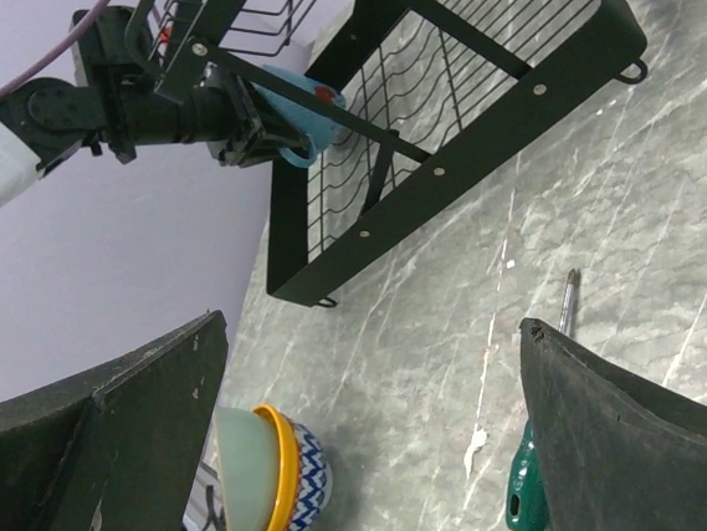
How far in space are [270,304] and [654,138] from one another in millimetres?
527

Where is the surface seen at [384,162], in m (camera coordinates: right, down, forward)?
(0.024, -0.077, 0.404)

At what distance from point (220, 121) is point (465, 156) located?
0.280m

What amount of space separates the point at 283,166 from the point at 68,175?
0.324m

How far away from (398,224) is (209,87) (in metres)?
0.256

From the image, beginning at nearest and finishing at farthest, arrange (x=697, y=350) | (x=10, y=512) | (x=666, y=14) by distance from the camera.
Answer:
(x=10, y=512), (x=697, y=350), (x=666, y=14)

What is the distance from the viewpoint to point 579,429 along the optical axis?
0.098 m

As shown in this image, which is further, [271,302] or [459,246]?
[271,302]

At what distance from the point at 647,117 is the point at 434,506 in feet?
0.990

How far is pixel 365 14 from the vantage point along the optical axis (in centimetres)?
59.4

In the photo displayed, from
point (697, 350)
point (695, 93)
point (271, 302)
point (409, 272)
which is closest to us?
point (697, 350)

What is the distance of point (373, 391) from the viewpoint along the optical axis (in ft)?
1.591

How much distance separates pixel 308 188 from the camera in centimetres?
68.1

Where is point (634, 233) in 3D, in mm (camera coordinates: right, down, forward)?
(169, -19, 313)

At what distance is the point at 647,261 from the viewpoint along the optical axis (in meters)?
0.300

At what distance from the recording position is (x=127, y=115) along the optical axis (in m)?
0.500

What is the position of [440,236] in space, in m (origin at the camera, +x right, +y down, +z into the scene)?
(0.077, -0.025, 0.468)

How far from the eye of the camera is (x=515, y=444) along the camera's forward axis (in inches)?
13.43

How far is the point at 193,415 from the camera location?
0.127 meters

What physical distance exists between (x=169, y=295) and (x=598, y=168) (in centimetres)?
65.8

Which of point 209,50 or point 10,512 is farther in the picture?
point 209,50

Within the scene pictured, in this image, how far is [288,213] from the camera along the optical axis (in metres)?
0.638

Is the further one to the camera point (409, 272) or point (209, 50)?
point (409, 272)
